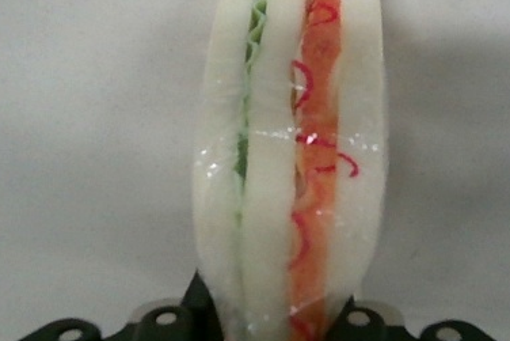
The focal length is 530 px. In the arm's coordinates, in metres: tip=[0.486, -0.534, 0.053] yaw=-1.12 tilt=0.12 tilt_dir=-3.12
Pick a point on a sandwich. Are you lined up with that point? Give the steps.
Sandwich: pixel (293, 184)
Where the gripper would land: (278, 276)
Offset right in the image ≈ 0.008 m
Offset up in the image ≈ 0.044 m
Image right, in the arm's axes = (cos(yaw), sin(yaw)) = (cos(-1.12), sin(-1.12)) = (0.436, -0.900)
Image up, in the arm's axes = (-sin(yaw), cos(yaw)) = (0.900, 0.436)
Move = offset right · image right + offset up · image up = 0.008 · (0.436, -0.900) + 0.044 · (0.900, 0.436) = (0.043, 0.012) m
New position = tip + move = (0.486, -0.534) + (0.043, 0.012) = (0.529, -0.522) m
Length of the move = √(0.043² + 0.012²) = 0.045 m
Lined up (within 0.02 m)? 0.045 ≥ 0.02, so no
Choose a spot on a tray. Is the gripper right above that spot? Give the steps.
Tray: pixel (16, 46)
Where the gripper would land: (278, 276)
Offset right in the image ≈ -0.102 m
Offset up in the image ≈ 0.064 m
Image right, in the arm's axes = (cos(yaw), sin(yaw)) = (cos(-1.12), sin(-1.12)) = (0.436, -0.900)
Image up, in the arm's axes = (-sin(yaw), cos(yaw)) = (0.900, 0.436)
Move = offset right · image right + offset up · image up = -0.102 · (0.436, -0.900) + 0.064 · (0.900, 0.436) = (0.013, 0.120) m
New position = tip + move = (0.486, -0.534) + (0.013, 0.120) = (0.499, -0.414) m
Length of the move = √(0.013² + 0.120²) = 0.121 m
Lined up (within 0.02 m)? 0.121 ≥ 0.02, so no
